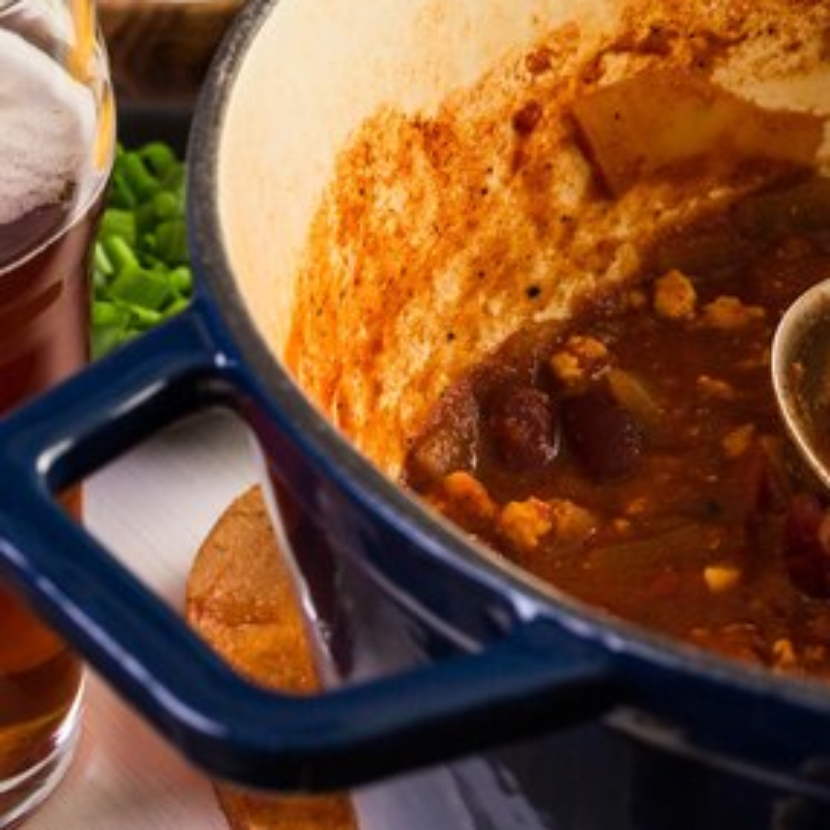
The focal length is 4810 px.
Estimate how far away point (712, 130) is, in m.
0.657
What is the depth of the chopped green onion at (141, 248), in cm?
66.6
